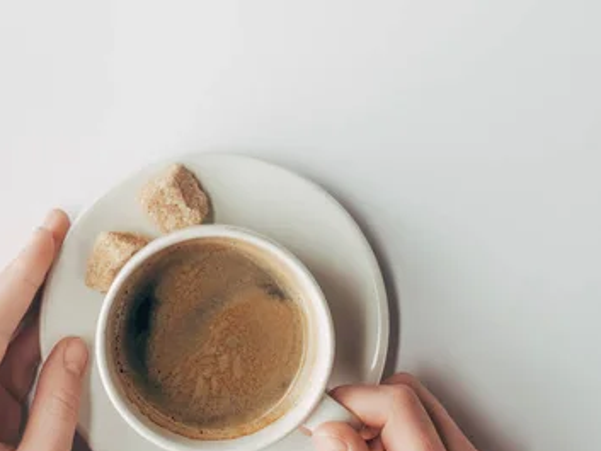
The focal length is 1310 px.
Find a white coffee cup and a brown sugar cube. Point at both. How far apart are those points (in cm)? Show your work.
White coffee cup: pixel (310, 371), depth: about 54.7 cm
Brown sugar cube: pixel (174, 199), depth: about 53.0 cm
Difference in the image plane: about 9.0 cm
Depth difference = 54.7 - 53.0 = 1.7 cm
Distance = sqrt(difference in the image plane^2 + depth difference^2) = sqrt(9.0^2 + 1.7^2) = 9.2 cm
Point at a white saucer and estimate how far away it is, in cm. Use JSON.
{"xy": [271, 218], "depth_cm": 54.0}
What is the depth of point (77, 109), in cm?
57.1
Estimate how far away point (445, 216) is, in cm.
56.5
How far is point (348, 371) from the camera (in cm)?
54.3
